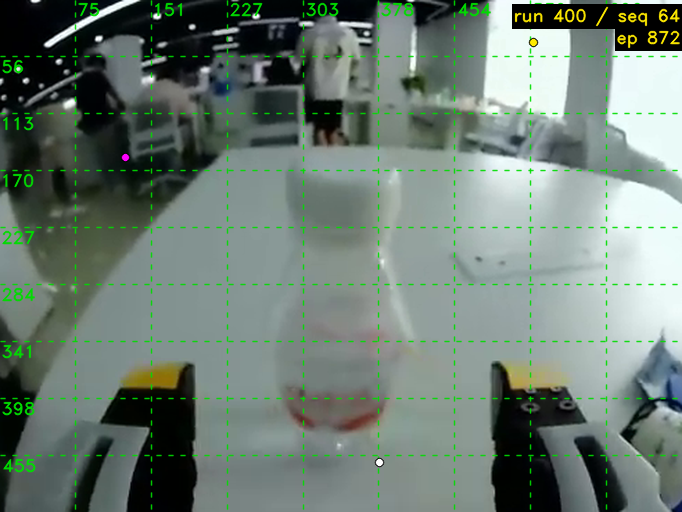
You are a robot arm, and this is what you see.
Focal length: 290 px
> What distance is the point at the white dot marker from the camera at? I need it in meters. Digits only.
0.15
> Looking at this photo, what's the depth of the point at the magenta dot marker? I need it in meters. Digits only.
2.16
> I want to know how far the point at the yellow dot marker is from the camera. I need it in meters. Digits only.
2.23
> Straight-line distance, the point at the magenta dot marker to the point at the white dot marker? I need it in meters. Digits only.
3.09
